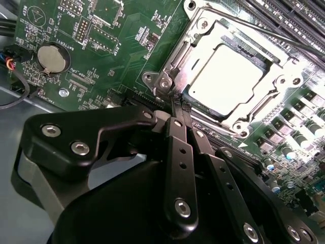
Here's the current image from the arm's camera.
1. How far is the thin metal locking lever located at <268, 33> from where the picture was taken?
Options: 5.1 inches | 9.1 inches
5.1 inches
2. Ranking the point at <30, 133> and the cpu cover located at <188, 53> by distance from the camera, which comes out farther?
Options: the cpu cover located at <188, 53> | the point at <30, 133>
the cpu cover located at <188, 53>
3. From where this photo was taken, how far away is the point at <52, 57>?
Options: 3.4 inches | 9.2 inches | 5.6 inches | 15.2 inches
5.6 inches
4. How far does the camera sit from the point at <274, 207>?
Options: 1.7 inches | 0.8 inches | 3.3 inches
3.3 inches
